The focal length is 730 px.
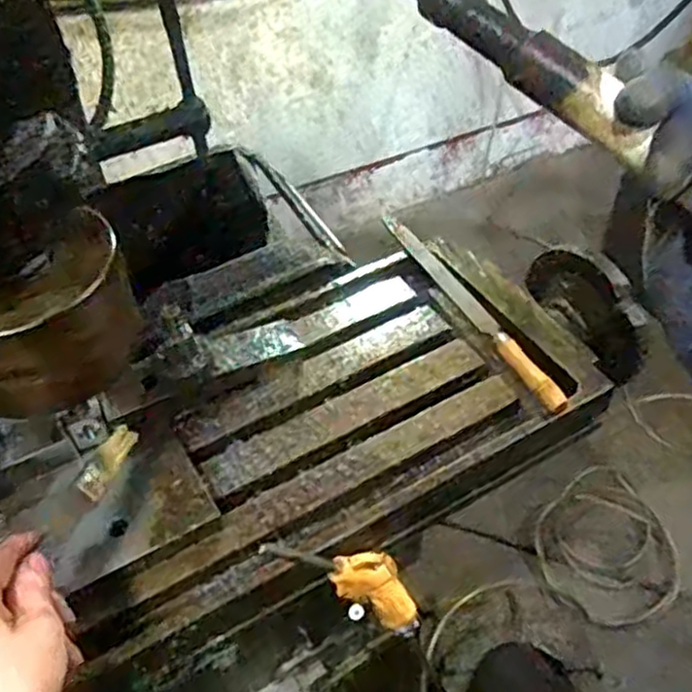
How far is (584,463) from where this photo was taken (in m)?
1.471

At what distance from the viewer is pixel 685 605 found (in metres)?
1.368

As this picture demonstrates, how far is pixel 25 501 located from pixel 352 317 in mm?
307

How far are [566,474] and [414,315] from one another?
0.928 metres

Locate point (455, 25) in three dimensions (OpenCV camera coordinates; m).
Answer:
(0.048, -0.142, 0.322)

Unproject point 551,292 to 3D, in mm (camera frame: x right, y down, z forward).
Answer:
(213, -56, 754)

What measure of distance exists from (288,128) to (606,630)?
1.335m

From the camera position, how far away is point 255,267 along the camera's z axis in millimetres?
669

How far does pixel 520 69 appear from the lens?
31.0cm

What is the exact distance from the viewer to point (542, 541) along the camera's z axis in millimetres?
1443

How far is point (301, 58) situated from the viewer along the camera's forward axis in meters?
1.757

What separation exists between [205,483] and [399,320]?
23.4 centimetres

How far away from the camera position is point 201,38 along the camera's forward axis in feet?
5.083

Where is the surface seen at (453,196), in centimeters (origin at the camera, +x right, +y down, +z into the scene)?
(32.3, -44.8, 218.7)

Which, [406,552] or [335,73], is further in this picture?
[335,73]

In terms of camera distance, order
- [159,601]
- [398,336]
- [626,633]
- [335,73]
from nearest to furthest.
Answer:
[159,601], [398,336], [626,633], [335,73]

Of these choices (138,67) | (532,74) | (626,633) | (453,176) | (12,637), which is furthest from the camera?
(453,176)

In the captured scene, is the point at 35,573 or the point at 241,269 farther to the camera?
the point at 241,269

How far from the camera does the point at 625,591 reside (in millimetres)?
1405

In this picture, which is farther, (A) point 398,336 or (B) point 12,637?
(A) point 398,336

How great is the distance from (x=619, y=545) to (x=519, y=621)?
36.2cm

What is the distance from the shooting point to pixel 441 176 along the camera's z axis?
217.5 centimetres

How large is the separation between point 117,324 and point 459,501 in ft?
0.995
